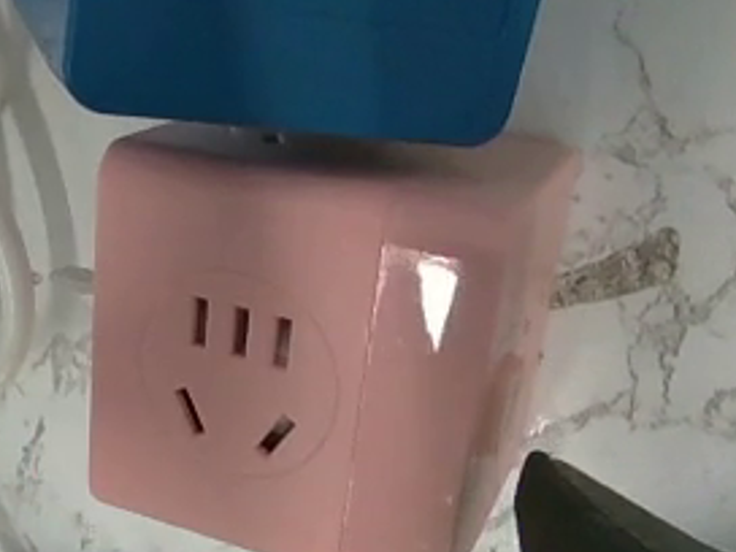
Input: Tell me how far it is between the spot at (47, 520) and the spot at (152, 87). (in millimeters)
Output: Looks like 156 mm.
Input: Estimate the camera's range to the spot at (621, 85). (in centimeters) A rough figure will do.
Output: Around 18 cm.
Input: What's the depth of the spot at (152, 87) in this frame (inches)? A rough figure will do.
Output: Looks like 5 in.
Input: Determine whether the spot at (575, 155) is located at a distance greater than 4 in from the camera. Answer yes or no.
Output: Yes
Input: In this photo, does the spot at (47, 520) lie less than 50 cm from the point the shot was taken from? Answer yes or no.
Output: Yes
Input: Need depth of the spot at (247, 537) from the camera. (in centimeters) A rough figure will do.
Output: Roughly 16 cm from the viewpoint.
